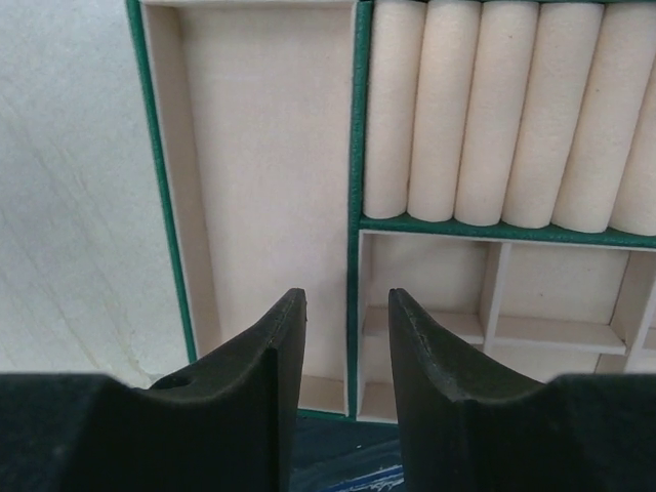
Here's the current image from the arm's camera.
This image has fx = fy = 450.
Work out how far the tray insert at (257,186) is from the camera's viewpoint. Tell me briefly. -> Depth: 17.3 cm.
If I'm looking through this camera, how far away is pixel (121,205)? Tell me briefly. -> 18.6 cm.
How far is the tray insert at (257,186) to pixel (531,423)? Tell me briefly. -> Around 14.7 cm.
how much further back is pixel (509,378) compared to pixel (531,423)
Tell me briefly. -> 3.6 cm farther.
